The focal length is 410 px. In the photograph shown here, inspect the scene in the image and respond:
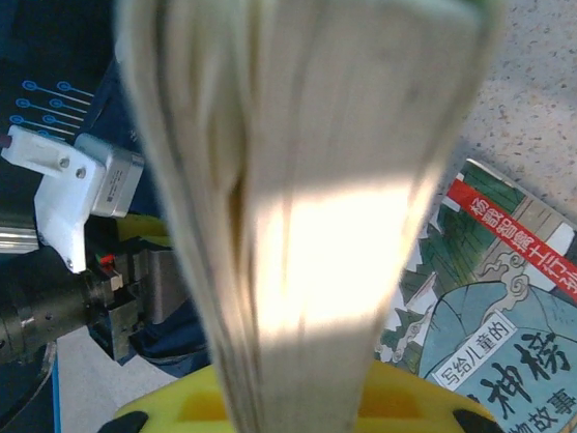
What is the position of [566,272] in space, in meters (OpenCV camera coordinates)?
(0.131, 0.027, 0.189)

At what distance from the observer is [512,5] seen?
23.0 centimetres

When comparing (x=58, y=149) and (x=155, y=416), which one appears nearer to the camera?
(x=155, y=416)

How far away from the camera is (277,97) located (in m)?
0.047

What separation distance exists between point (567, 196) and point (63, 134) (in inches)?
27.26

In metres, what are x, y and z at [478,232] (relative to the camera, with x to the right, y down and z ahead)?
(0.104, 0.009, 0.220)

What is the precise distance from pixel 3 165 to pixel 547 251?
0.785 m

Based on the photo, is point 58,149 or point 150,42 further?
point 58,149

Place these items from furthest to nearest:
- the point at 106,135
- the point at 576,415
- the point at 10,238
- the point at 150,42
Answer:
the point at 10,238, the point at 106,135, the point at 576,415, the point at 150,42

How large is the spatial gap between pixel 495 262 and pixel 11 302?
26.4 centimetres

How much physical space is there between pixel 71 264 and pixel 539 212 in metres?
0.261

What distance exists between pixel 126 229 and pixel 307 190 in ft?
0.898

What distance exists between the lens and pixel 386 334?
0.261 meters

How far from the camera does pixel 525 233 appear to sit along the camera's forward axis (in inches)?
8.02

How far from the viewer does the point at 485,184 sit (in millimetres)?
221

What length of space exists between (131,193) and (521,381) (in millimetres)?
244

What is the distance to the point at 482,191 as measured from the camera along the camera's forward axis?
22.1 cm

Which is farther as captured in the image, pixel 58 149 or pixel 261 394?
pixel 58 149

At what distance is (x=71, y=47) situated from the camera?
534 mm

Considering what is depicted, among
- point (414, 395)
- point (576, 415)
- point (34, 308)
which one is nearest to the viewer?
point (414, 395)

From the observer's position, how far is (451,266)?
0.232 metres

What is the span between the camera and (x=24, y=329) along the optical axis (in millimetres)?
226

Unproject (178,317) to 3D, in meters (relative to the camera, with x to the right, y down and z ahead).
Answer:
(-0.089, 0.082, 0.330)
